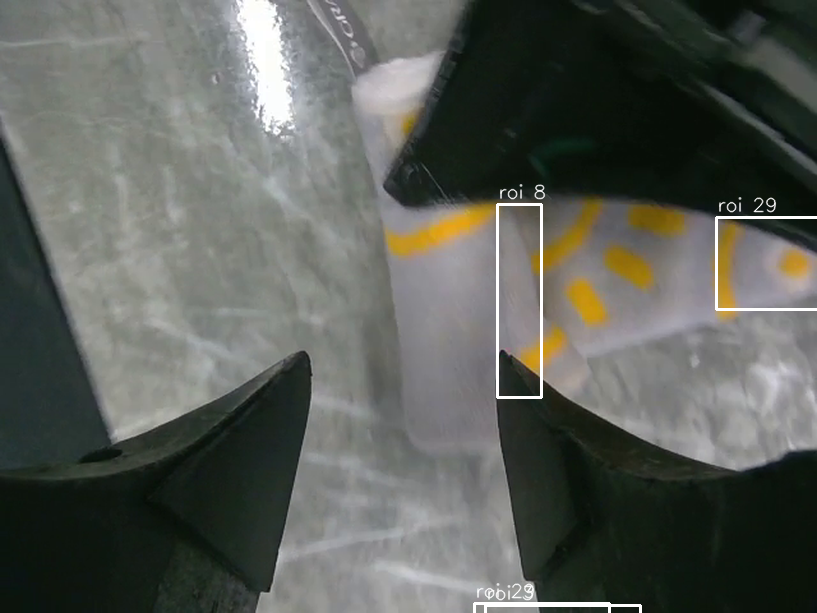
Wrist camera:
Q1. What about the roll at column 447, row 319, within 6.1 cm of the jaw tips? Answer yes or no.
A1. yes

